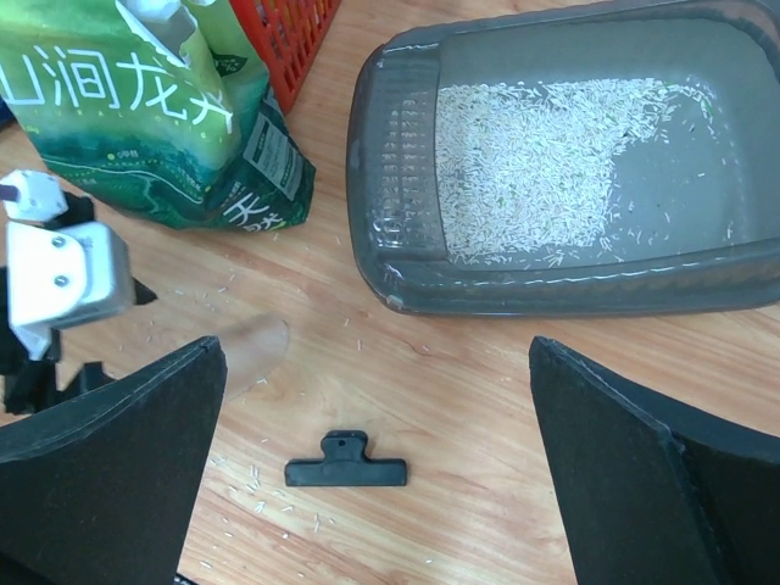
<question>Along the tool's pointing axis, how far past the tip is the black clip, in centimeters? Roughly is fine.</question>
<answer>about 8cm</answer>
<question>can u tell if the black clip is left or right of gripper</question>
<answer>left</answer>
